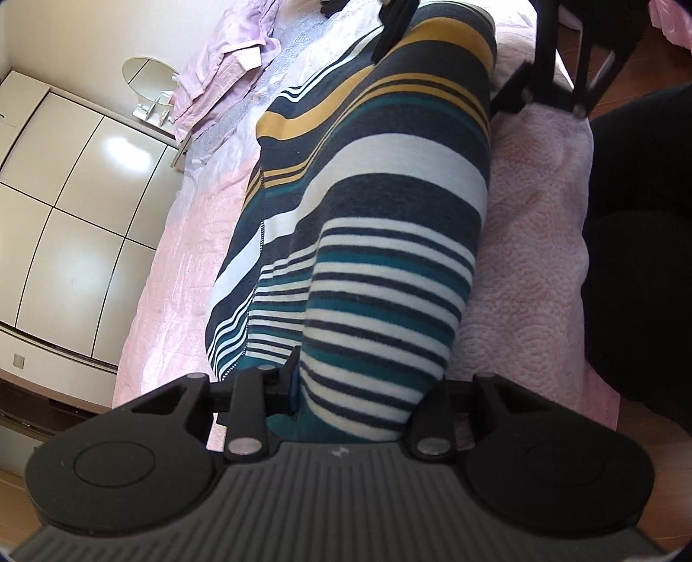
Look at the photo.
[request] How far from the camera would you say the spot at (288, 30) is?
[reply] 2.4 feet
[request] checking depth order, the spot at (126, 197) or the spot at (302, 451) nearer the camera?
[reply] The spot at (302, 451)
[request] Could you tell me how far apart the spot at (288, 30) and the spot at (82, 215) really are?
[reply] 6.4 feet
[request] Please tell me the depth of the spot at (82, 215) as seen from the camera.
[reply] 5.7 feet
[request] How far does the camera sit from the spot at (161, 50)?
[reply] 4.1 feet
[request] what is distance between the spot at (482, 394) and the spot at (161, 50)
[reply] 6.8 feet
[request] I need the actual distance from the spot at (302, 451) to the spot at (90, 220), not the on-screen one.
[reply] 8.2 feet
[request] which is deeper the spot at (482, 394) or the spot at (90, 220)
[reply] The spot at (90, 220)
